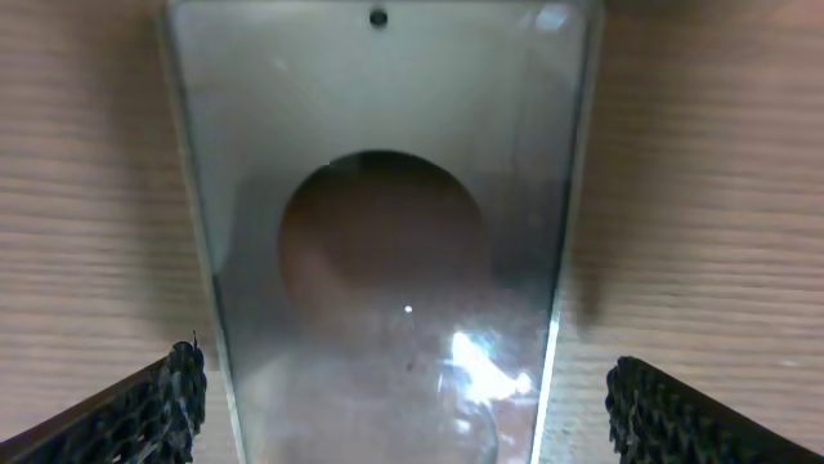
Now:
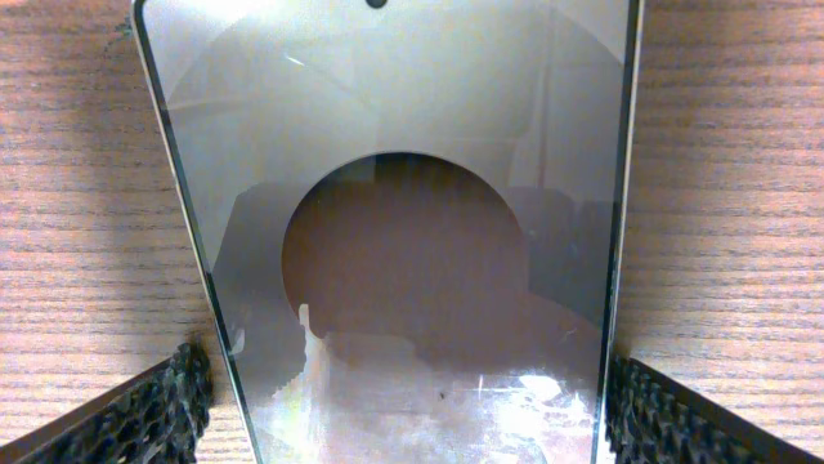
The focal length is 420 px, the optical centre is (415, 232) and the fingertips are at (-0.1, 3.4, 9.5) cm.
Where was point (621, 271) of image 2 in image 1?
[569, 253]
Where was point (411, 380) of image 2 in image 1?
[384, 356]
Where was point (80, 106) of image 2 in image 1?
[100, 88]
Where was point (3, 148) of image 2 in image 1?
[25, 122]
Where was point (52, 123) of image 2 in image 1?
[71, 101]
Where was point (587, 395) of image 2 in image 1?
[533, 370]
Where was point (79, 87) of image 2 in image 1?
[100, 70]
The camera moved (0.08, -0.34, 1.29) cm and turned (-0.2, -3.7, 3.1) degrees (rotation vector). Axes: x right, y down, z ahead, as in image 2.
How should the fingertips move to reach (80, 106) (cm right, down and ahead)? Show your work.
Match in image 1: (100, 88)
Lens distortion: small
Without the rotation = (100, 88) rotated by (0.2, 3.7, -3.1) degrees = (133, 109)
Disparity in x = 133 - 80 = 53 px
Pixels from centre = 133 - 415 = -282 px
Depth = (focal length * move right - pixels from centre * move ahead) / disparity = (420 * 0.08 - (-282) * 1.29) / 53 = (33.6 - (-363.78)) / 53 = 397.38 / 53 = 7.5 cm
Right of the camera = (x - centre x) * depth / focal length = (80 - 415) * 7.5 / 420 = -6.0 cm
Down from the camera = (y - centre y) * depth / focal length = (106 - 232) * 7.5 / 420 = -2.2 cm
Offset = (right, down, depth) - fingertips = (-6.0, -2.2, 7.5) - (-0.1, 3.4, 9.5) = (-5.9, -5.6, -2.0) cm
Is that point where the fingertips would close? no
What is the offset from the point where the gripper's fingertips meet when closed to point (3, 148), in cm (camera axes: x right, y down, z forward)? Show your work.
Match in image 1: (25, 122)
Lens distortion: small
Without the rotation = (25, 122) rotated by (0.2, 3.7, -3.1) degrees = (67, 146)
Disparity in x = 67 - 3 = 64 px
Pixels from centre = 67 - 415 = -348 px
Depth = (focal length * move right - pixels from centre * move ahead) / disparity = (420 * 0.08 - (-348) * 1.29) / 64 = (33.6 - (-448.92)) / 64 = 482.52 / 64 = 7.5 cm
Right of the camera = (x - centre x) * depth / focal length = (3 - 415) * 7.5 / 420 = -7.4 cm
Down from the camera = (y - centre y) * depth / focal length = (148 - 232) * 7.5 / 420 = -1.5 cm
Offset = (right, down, depth) - fingertips = (-7.4, -1.5, 7.5) - (-0.1, 3.4, 9.5) = (-7.3, -4.9, -2.0) cm
Is that point where the fingertips would close? no
